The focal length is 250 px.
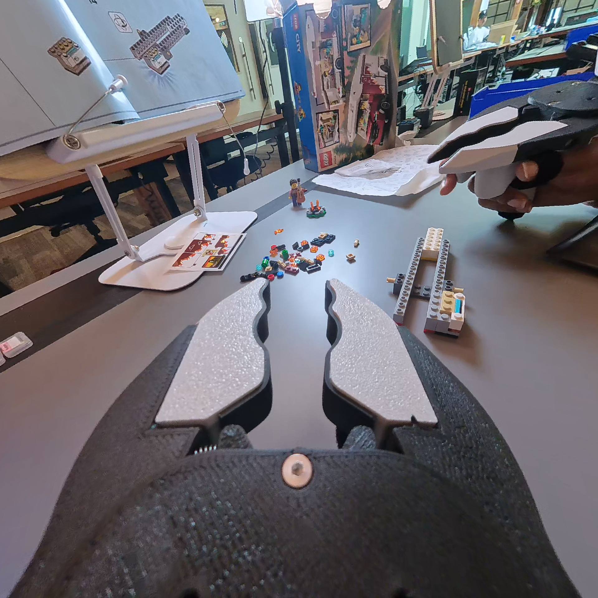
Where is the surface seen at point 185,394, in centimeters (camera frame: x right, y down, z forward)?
(-3.1, 2.6, 6.8)

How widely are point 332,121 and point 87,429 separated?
63.0 centimetres

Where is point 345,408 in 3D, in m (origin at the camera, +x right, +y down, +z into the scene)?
(0.013, 0.030, 0.069)

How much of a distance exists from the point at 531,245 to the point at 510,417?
20.9cm

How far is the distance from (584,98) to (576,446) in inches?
10.85

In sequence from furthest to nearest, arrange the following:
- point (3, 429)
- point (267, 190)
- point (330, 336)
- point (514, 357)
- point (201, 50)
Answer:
1. point (267, 190)
2. point (201, 50)
3. point (3, 429)
4. point (514, 357)
5. point (330, 336)

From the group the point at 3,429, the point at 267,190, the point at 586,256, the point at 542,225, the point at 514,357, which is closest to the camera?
the point at 514,357

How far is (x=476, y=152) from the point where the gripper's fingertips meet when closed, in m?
0.209

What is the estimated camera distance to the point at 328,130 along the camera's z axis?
1.769 ft

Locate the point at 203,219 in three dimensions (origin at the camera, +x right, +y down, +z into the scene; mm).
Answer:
(-169, -142, 446)

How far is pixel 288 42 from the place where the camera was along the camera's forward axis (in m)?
0.477

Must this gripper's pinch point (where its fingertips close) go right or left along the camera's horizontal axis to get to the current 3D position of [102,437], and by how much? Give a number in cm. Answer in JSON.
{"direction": "left", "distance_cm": 4.5}

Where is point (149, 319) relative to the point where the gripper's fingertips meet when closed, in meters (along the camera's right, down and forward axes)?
(-0.162, 0.031, 0.130)

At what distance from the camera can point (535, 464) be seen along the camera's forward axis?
0.130 metres

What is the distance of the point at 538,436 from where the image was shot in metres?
0.139

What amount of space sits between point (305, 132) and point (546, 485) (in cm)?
64.4

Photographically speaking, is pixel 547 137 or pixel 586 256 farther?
pixel 586 256

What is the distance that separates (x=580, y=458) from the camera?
0.129 metres

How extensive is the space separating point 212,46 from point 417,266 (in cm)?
39.1

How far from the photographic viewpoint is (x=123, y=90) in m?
0.253

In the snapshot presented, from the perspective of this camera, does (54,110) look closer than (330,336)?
No

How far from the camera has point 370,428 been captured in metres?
0.064

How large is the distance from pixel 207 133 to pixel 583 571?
1929 millimetres

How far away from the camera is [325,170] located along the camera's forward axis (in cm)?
58.4

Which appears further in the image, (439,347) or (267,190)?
(267,190)

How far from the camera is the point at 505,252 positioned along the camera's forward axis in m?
0.262

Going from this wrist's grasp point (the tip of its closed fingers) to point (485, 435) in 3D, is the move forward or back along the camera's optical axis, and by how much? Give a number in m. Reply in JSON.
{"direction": "back", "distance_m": 0.084}
